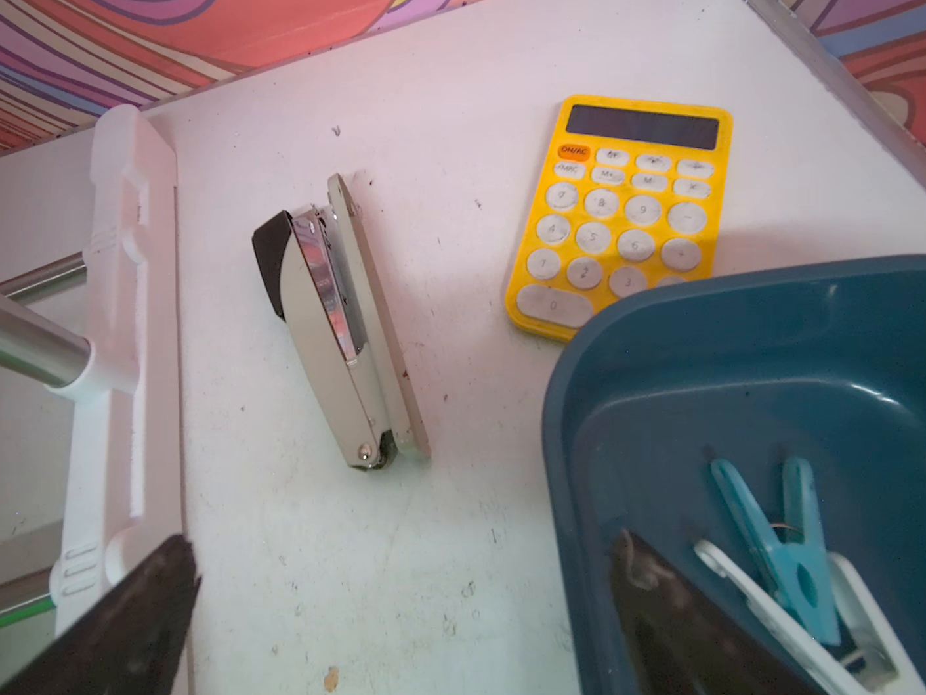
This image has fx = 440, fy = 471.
If a crop box centered on the stapler at (312, 253) were slid until it was centered on the yellow calculator at (619, 236), would it slide left or right? Right.
To bring the yellow calculator at (619, 236) to the middle of the view, should the viewport pan left or right? Right.
To move the blue bin at (877, 368) farther from the middle of the picture, which way would it have to go, left or right? Right.
Could the gripper sweep through the whole right half of the photo and hit the part of the blue bin at (877, 368)? Yes.
